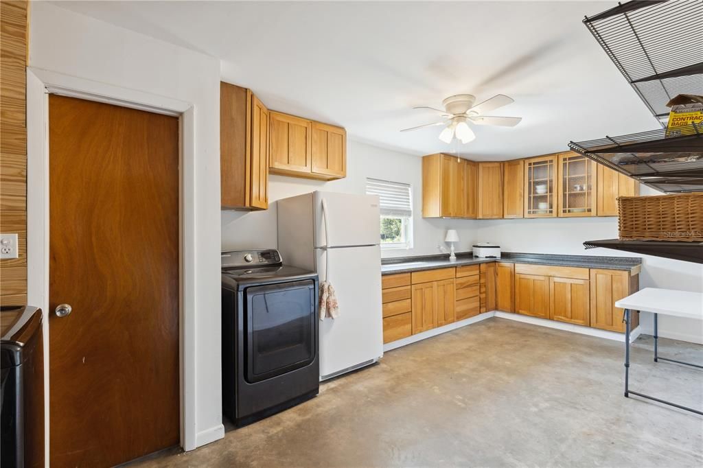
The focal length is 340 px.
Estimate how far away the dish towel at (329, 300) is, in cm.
289.6
